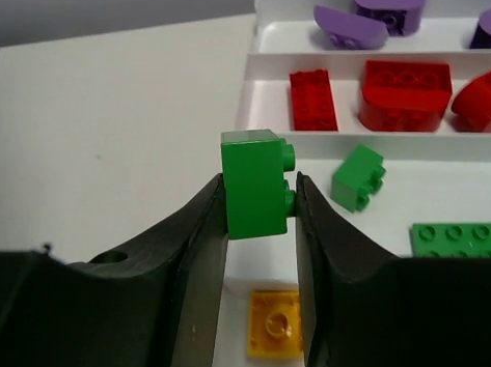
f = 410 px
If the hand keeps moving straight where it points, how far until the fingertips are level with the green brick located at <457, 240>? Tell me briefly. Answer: 0.026 m.
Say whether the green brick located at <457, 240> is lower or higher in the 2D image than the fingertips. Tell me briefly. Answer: The green brick located at <457, 240> is lower in the 2D image.
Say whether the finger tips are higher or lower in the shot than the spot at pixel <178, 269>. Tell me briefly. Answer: The finger tips are higher in the shot.
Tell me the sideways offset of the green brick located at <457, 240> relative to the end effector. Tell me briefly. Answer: Looks like 0.113 m right.
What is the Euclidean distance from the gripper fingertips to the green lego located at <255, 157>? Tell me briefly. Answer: The green lego located at <255, 157> is 0.024 m away.
